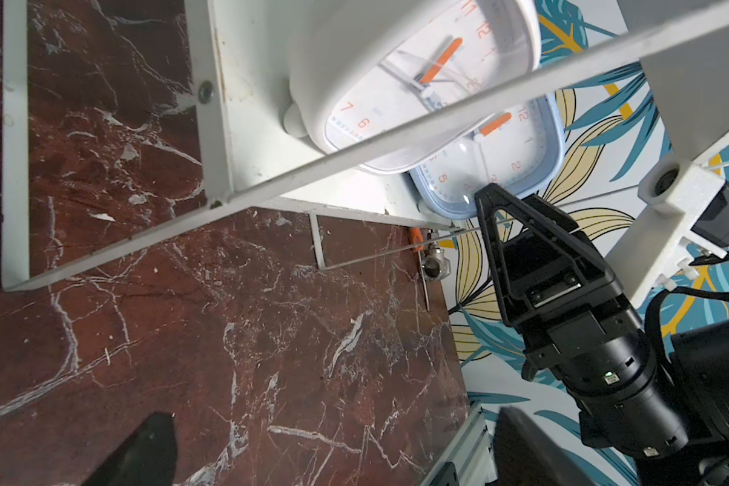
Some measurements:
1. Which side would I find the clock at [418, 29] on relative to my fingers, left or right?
right
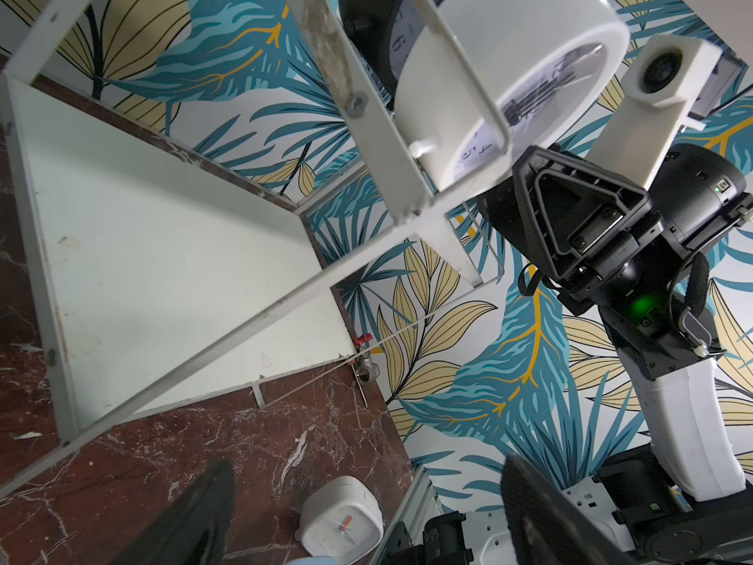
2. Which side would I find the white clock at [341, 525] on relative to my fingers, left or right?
left
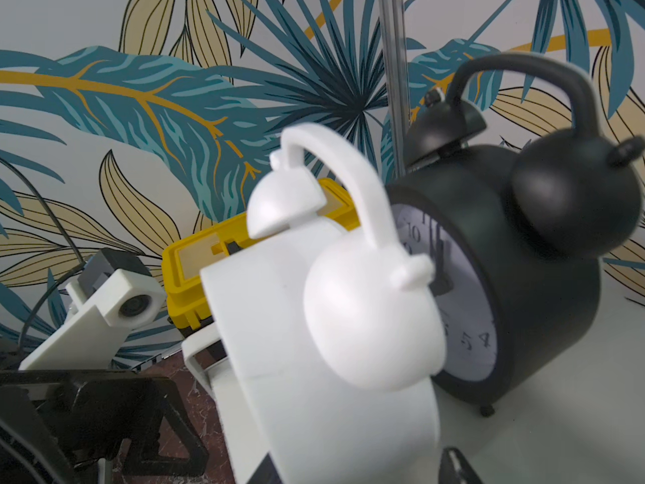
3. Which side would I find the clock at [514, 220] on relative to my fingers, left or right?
right
